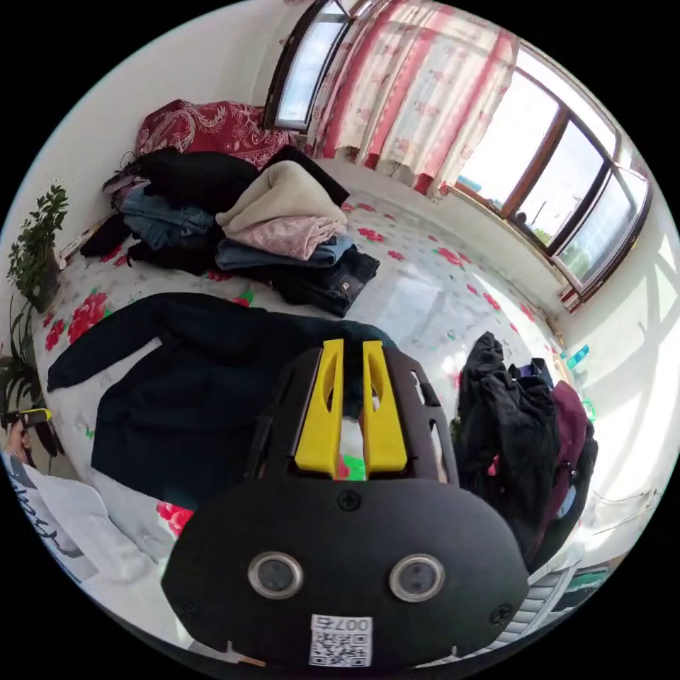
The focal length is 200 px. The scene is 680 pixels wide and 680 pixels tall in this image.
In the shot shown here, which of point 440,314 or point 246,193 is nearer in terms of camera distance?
point 246,193

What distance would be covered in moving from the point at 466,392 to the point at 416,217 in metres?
1.553

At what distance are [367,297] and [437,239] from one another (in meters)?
1.178

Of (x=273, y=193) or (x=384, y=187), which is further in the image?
(x=384, y=187)

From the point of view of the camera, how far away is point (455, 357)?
0.640 m

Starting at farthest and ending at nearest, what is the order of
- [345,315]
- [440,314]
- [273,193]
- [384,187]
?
1. [384,187]
2. [440,314]
3. [345,315]
4. [273,193]

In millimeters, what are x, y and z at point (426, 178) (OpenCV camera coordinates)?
(674, -1310, 1122)

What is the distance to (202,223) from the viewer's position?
47.4 centimetres

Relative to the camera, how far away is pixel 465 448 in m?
0.413

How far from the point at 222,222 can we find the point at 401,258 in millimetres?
824

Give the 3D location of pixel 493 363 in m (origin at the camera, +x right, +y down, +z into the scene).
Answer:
(0.556, 0.062, 0.593)

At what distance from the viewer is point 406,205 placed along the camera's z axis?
1.387 metres

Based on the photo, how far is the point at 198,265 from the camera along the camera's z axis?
1.754 feet

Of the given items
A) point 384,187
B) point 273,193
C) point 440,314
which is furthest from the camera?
point 384,187

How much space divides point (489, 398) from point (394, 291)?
513 mm

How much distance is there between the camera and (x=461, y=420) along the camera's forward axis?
0.478 metres

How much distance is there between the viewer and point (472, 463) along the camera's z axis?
1.236ft

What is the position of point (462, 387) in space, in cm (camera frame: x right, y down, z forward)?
(39.6, 13.0, 56.2)

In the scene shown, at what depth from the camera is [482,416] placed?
1.482 feet

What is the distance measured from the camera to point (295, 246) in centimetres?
43.6

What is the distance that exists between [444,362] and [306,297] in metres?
0.488

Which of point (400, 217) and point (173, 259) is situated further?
point (400, 217)

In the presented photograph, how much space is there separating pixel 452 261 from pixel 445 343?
874mm
